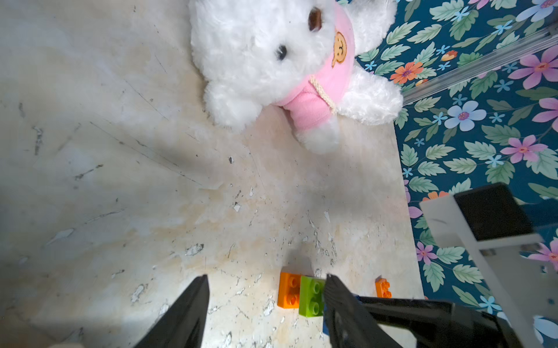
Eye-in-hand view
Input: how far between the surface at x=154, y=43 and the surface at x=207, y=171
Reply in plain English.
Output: I get 11.7 cm.
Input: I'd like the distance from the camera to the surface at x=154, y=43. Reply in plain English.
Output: It's about 17.3 cm away.
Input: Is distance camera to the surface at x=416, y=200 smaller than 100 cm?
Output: yes
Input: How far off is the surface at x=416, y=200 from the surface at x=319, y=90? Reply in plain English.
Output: The distance is about 65.9 cm.
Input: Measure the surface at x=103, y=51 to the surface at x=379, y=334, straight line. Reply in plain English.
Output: Around 22.6 cm.
